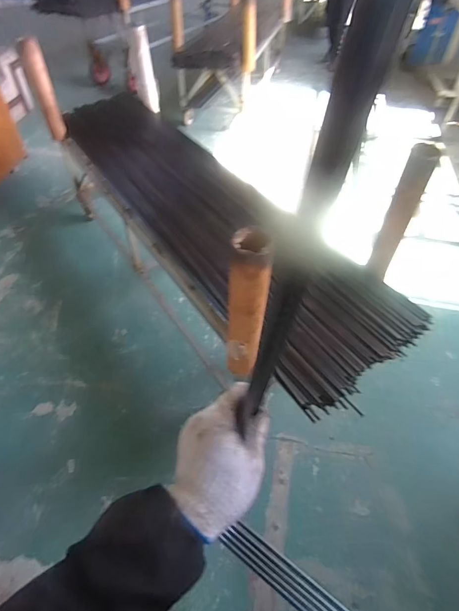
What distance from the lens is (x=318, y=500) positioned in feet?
4.573

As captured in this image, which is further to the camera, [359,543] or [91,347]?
[91,347]

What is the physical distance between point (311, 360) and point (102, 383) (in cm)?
93.2

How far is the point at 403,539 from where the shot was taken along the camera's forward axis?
1317mm

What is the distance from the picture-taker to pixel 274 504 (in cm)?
140.5

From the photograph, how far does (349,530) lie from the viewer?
1.356 metres

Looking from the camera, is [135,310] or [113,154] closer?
[135,310]

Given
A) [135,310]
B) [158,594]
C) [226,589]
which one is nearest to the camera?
[158,594]

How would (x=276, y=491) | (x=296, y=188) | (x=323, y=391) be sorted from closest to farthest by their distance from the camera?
1. (x=323, y=391)
2. (x=276, y=491)
3. (x=296, y=188)

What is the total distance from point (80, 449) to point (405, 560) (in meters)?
1.187

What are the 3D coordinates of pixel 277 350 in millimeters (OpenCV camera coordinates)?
(133, 118, 1034)

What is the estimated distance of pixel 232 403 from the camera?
409 mm

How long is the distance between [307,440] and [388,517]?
34.5cm

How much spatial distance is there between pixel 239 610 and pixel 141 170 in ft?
5.830

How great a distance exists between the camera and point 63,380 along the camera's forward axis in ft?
5.394

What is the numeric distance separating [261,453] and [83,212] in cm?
230.1

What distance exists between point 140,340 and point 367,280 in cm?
109.5

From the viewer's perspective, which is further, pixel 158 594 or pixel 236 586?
pixel 236 586

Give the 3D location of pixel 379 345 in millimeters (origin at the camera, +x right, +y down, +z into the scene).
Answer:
(434, 107, 1072)

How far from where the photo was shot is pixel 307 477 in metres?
1.434

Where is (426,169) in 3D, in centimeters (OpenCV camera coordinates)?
(56.7, -39.4, 100.1)

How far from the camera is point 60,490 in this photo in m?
1.428

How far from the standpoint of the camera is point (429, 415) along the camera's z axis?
176.7cm
